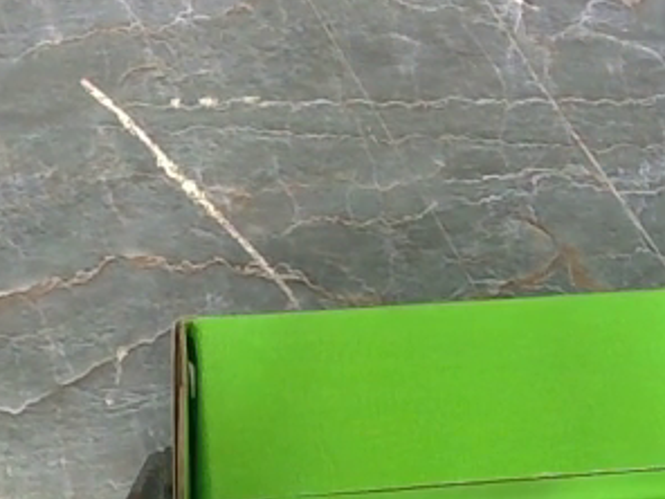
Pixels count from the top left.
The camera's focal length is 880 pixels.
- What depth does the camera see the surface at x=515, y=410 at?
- 0.106 m from the camera.
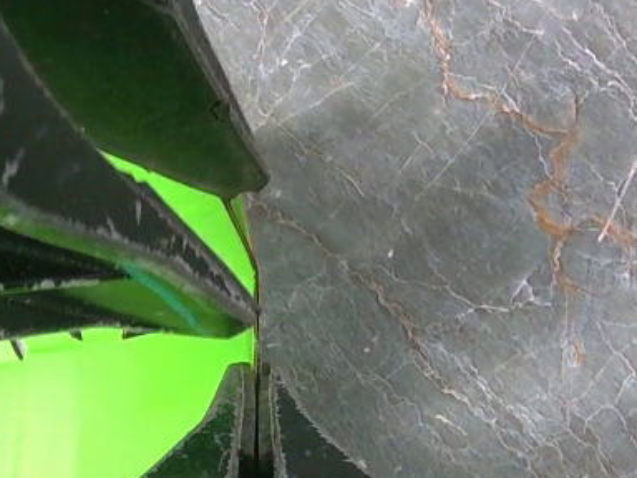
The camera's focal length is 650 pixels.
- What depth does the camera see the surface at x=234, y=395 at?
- 0.120 m from the camera.
